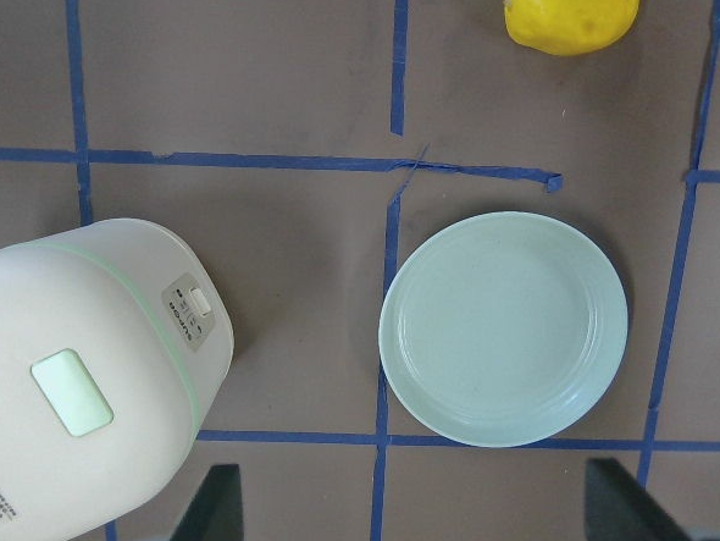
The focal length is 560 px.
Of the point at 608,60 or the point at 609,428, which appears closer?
the point at 608,60

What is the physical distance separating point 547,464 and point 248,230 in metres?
0.34

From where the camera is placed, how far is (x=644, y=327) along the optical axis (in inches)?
18.70

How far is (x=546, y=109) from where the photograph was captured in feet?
1.42

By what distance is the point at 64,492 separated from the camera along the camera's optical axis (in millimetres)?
305

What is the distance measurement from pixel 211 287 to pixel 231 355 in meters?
0.06

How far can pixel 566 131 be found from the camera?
1.431 ft

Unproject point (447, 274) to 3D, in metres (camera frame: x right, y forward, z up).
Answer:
(0.070, 0.452, -0.003)

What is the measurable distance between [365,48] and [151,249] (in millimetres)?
214

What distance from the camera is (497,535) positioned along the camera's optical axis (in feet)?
1.72

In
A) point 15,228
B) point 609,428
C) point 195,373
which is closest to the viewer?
point 195,373

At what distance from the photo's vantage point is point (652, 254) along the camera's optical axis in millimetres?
459

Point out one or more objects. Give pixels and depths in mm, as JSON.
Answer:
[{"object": "smaller button", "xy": [198, 303], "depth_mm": 390}]

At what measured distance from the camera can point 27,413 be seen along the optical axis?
293 mm

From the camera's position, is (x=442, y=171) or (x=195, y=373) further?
(x=442, y=171)

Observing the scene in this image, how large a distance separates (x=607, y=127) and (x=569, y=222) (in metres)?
0.08

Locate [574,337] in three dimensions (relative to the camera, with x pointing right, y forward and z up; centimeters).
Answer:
(17.9, 46.8, -5.6)

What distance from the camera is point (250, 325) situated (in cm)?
47.7
